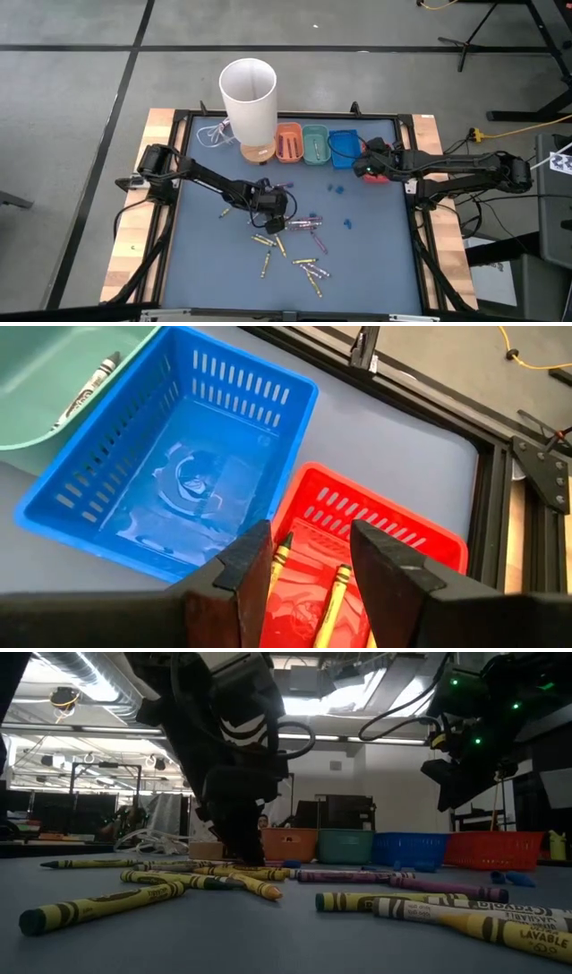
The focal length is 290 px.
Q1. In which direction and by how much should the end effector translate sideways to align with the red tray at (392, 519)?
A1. right: 0.057m

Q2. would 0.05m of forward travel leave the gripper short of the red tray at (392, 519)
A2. yes

